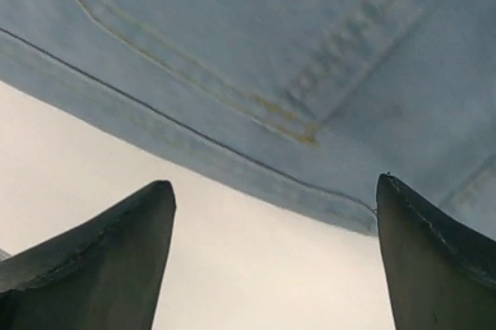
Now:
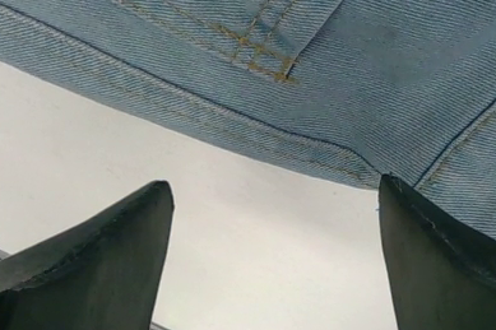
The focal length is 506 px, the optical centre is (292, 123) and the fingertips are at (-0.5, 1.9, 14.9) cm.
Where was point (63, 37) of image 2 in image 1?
[126, 99]
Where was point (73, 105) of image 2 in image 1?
[127, 153]
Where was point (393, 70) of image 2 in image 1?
[399, 139]
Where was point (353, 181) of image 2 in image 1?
[363, 230]
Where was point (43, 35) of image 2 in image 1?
[111, 96]
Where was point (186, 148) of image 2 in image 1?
[220, 194]
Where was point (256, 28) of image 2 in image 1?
[286, 100]
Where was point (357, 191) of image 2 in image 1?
[367, 239]
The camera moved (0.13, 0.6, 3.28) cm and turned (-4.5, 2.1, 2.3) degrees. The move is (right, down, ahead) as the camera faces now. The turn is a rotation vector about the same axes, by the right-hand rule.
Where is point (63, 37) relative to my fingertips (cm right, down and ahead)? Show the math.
Same point in image 1: (126, 99)
Lens distortion: small
Without the rotation = (126, 99) rotated by (4.5, -2.1, -2.3) degrees = (102, 66)
Parallax in x = 102 - 63 = 39 px
Pixels from centre = 102 - 292 = -190 px
Depth = (focal length × move right - pixels from centre × move ahead) / parallax = (506 × 0.13 - (-190) × 3.28) / 39 = (65.78 - (-623.2)) / 39 = 688.98 / 39 = 17.7 cm
Right of the camera = (x - centre x) × depth / focal length = (63 - 292) × 17.7 / 506 = -8.0 cm
Down from the camera = (y - centre y) × depth / focal length = (37 - 123) × 17.7 / 506 = -3.0 cm
Offset = (right, down, depth) - fingertips = (-8.0, -3.0, 17.7) - (-0.5, 1.9, 14.9) = (-7.5, -4.9, 2.8) cm
Is that point where the fingertips would close? no
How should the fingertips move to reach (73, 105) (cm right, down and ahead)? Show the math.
Same point in image 1: (127, 153)
Lens distortion: small
Without the rotation = (127, 153) rotated by (4.5, -2.1, -2.3) degrees = (107, 120)
Parallax in x = 107 - 73 = 34 px
Pixels from centre = 107 - 292 = -185 px
Depth = (focal length × move right - pixels from centre × move ahead) / parallax = (506 × 0.13 - (-185) × 3.28) / 34 = (65.78 - (-606.8)) / 34 = 672.58 / 34 = 19.8 cm
Right of the camera = (x - centre x) × depth / focal length = (73 - 292) × 19.8 / 506 = -8.6 cm
Down from the camera = (y - centre y) × depth / focal length = (105 - 123) × 19.8 / 506 = -0.7 cm
Offset = (right, down, depth) - fingertips = (-8.6, -0.7, 19.8) - (-0.5, 1.9, 14.9) = (-8.1, -2.6, 4.9) cm
Is that point where the fingertips would close? no
